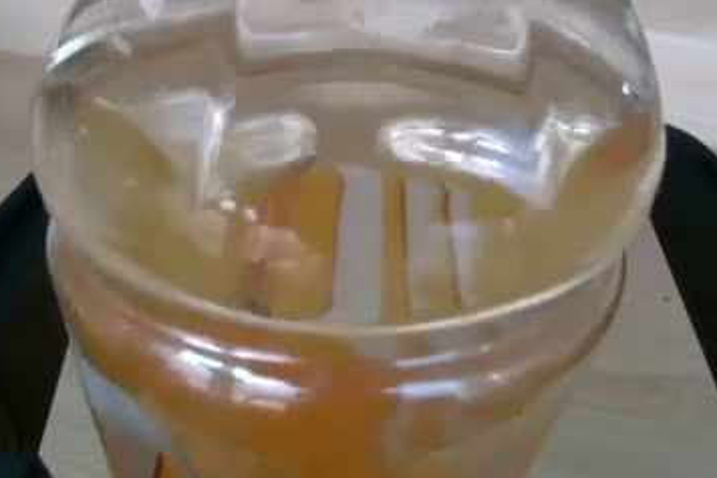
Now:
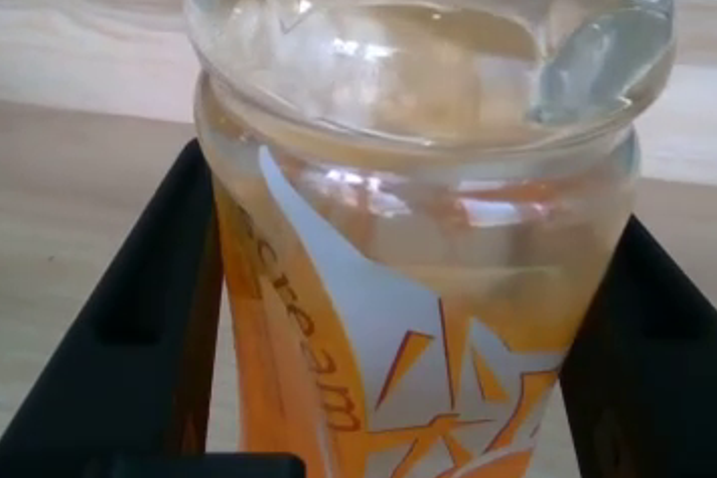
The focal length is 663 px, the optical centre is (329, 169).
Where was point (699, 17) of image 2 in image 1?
out of view
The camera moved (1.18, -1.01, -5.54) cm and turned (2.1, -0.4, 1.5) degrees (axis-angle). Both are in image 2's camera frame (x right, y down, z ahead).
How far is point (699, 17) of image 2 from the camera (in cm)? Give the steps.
Same point in image 1: out of view, so can't triangulate
Depth ~ 42.7 cm
